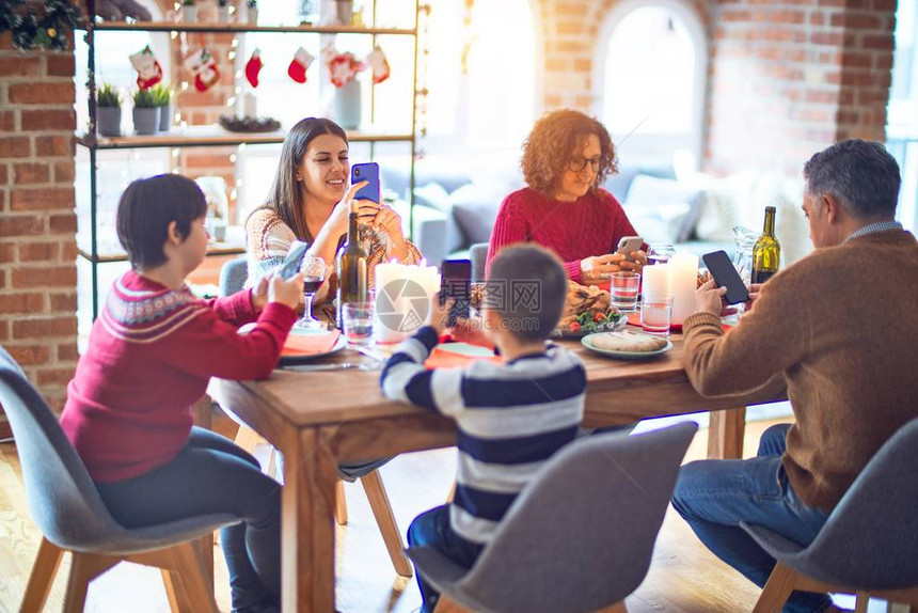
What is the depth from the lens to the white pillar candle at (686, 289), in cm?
257.0
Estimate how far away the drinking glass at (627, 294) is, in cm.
265.0
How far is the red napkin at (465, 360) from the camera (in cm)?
221.3
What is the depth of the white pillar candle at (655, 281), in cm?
253.1
